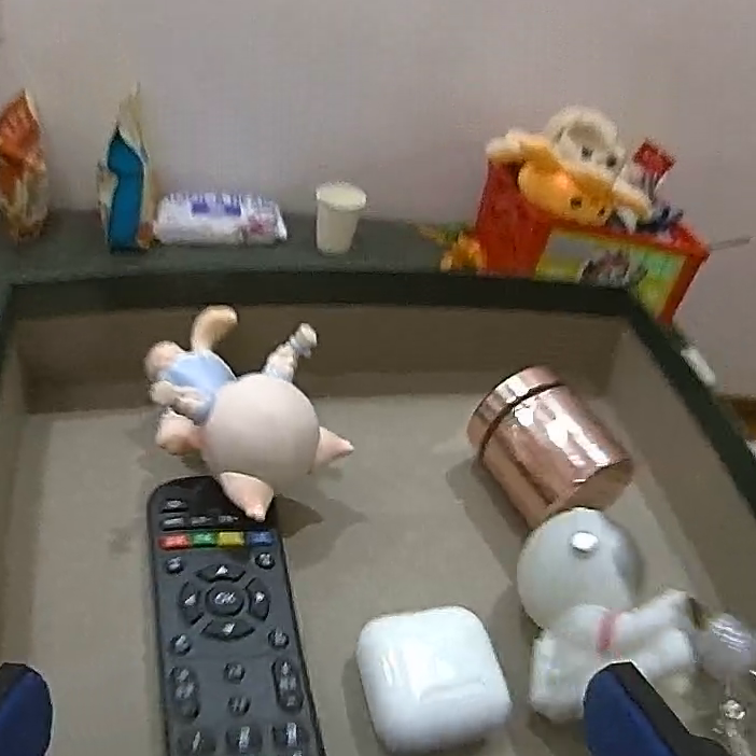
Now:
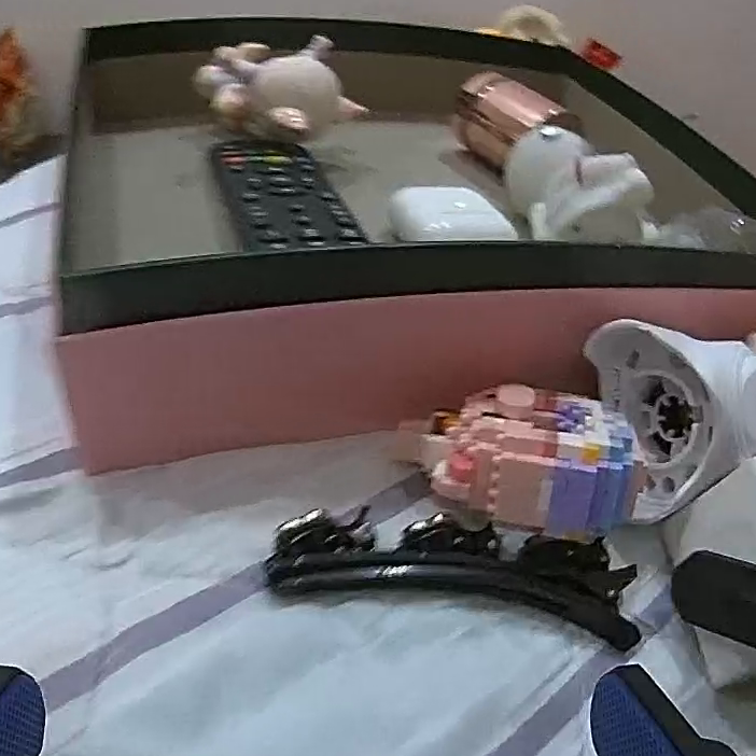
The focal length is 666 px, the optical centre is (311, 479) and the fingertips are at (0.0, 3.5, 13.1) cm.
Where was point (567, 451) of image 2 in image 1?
out of view
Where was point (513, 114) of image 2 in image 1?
[542, 453]
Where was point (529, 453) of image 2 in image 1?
out of view
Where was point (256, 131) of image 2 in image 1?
[211, 472]
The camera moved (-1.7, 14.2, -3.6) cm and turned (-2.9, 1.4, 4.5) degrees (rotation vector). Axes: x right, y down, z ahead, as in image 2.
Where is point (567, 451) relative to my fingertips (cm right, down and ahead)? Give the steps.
Same point in image 1: out of view, so can't triangulate
Estimated depth ~ 14.1 cm
Right of the camera ~ 5.7 cm
Down from the camera ~ -0.6 cm
Offset = (right, down, depth) - fingertips = (5.7, -0.6, 14.1) - (0.0, 3.5, 13.1) = (5.7, -4.1, 1.0) cm
If I closed now, would that point be between the fingertips? no
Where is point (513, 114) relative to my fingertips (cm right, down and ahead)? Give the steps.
Same point in image 1: (542, 453)
Lens distortion: too large to triangulate
Estimated depth ~ 26.5 cm
Right of the camera ~ 9.3 cm
Down from the camera ~ -16.9 cm
Offset = (right, down, depth) - fingertips = (9.3, -16.9, 26.5) - (0.0, 3.5, 13.1) = (9.3, -20.4, 13.4) cm
If I closed now, would that point be between the fingertips? no
